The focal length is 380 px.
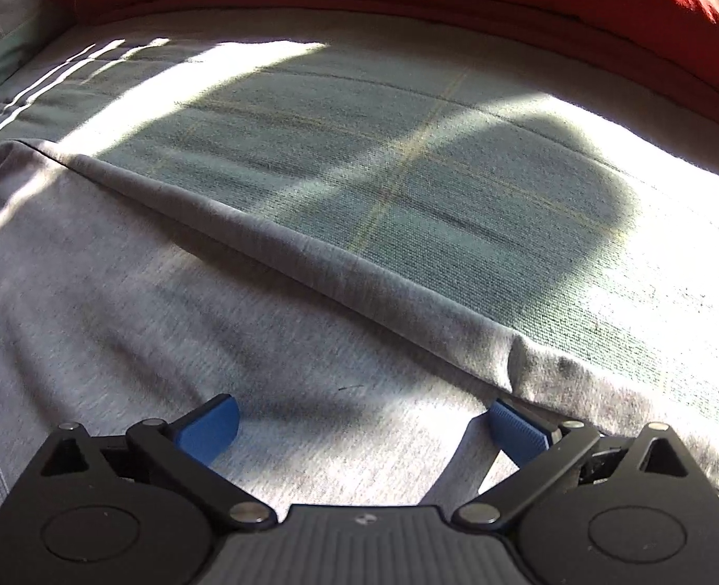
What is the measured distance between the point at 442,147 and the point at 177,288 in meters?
0.163

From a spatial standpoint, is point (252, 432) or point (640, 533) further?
point (252, 432)

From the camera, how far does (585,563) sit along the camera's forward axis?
3.9cm

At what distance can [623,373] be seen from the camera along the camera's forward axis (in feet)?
0.449

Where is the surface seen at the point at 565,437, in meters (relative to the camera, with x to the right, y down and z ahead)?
(0.049, 0.034, 0.078)

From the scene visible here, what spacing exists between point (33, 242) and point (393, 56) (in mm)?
311

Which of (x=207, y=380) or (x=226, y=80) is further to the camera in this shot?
(x=226, y=80)

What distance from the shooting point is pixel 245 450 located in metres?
0.132

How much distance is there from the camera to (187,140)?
0.787 ft

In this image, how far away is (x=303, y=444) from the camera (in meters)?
0.133

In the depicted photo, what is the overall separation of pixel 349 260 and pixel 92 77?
0.446m

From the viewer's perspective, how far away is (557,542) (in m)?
0.044

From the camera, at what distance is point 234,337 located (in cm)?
15.7

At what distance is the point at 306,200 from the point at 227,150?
0.080 meters

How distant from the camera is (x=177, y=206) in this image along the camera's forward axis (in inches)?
7.63

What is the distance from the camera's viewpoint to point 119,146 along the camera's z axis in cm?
24.7

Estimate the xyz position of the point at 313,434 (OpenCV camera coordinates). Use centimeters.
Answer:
(-1.7, 5.2, 13.4)

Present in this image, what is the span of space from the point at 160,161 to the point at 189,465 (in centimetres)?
22.9

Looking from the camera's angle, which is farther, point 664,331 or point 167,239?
point 167,239

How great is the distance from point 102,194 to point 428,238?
0.698 feet

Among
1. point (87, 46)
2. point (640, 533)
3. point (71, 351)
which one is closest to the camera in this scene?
point (640, 533)

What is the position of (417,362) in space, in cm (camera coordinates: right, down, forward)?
(2.2, 2.7, 14.6)

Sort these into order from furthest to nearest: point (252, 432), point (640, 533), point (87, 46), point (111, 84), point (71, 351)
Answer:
1. point (87, 46)
2. point (111, 84)
3. point (71, 351)
4. point (252, 432)
5. point (640, 533)
